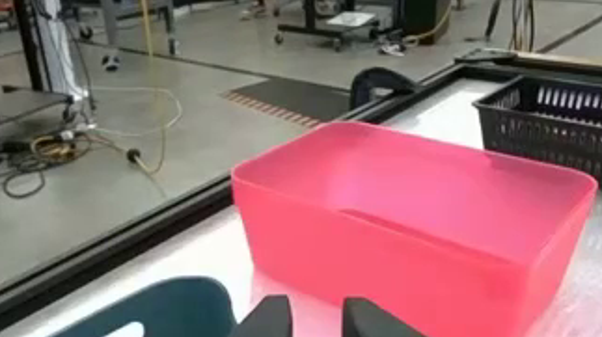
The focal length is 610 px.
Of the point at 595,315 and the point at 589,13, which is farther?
the point at 589,13

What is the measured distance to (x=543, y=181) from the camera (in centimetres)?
36.8

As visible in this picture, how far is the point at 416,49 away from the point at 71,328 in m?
4.38

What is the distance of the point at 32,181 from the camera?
2.62 m

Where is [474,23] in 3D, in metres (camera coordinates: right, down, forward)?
(1.359, -1.138, 4.962)

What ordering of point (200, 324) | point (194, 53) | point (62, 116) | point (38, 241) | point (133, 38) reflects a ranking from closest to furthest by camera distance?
point (200, 324) → point (38, 241) → point (62, 116) → point (194, 53) → point (133, 38)

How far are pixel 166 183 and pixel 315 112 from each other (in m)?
1.06

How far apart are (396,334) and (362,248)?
22.7 cm

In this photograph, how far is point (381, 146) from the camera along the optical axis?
0.43 metres

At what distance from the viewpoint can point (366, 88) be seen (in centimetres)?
71.0

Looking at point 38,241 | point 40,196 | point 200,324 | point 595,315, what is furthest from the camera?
point 40,196

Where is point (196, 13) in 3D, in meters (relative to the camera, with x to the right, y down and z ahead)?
(-1.027, -1.500, 5.972)

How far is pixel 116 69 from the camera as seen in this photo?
14.129 feet

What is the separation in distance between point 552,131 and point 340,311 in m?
0.24

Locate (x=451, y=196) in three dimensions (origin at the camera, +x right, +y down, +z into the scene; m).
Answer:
(0.100, 0.019, 0.408)

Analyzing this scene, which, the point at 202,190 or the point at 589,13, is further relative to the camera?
the point at 589,13

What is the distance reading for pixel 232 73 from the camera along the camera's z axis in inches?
161.46

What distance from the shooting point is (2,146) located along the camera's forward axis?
9.675 ft

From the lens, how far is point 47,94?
131.53 inches

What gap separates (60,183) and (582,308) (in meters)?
2.56

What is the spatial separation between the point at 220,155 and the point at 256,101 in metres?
0.79

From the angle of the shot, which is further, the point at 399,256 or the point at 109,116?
the point at 109,116

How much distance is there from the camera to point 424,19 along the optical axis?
14.955 ft
